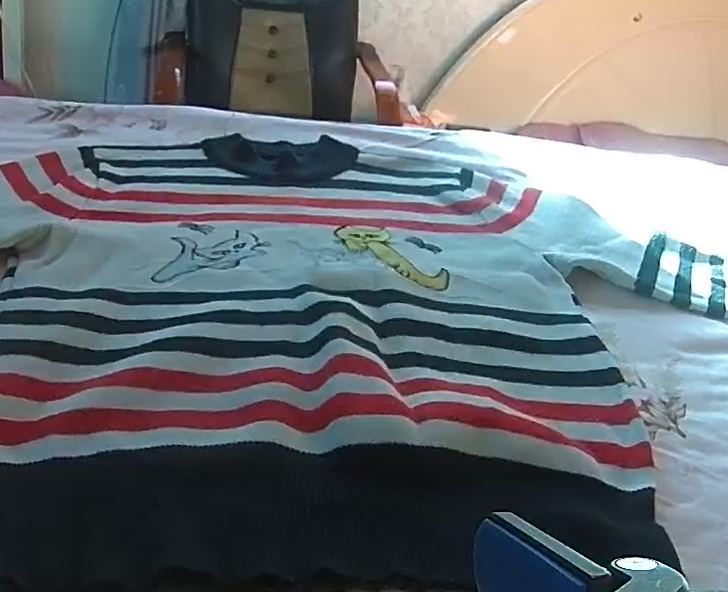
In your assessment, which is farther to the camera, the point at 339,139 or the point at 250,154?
the point at 339,139

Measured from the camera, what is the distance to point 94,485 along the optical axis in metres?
0.336

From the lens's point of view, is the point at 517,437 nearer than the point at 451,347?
Yes

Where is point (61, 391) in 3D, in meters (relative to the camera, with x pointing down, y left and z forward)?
(0.053, 0.169, 0.393)

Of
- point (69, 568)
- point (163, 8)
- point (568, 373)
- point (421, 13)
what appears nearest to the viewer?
point (69, 568)

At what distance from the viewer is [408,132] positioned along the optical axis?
35.16 inches

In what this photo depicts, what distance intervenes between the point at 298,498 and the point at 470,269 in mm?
295

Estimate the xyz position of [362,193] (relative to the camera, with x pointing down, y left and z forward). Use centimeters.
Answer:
(-9.7, 0.0, 70.7)

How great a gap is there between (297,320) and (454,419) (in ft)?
0.428

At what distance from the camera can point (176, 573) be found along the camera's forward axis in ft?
1.000

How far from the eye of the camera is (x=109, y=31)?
6.071 ft

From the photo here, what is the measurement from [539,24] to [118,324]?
1871 mm

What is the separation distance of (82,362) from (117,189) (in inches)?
10.11

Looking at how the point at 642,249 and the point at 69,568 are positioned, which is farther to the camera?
the point at 642,249

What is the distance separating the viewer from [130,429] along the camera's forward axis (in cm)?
37.7

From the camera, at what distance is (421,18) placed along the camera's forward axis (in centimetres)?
201.9

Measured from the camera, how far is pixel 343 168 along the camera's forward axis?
74.9 cm

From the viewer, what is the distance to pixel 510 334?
52.3 centimetres

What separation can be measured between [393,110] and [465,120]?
0.521m

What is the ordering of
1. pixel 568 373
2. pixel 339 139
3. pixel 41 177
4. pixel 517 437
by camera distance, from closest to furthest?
1. pixel 517 437
2. pixel 568 373
3. pixel 41 177
4. pixel 339 139

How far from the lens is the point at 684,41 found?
2051 mm

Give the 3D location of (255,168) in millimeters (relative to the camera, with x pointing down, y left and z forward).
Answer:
(-124, 103, 713)

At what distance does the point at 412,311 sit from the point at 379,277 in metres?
0.044
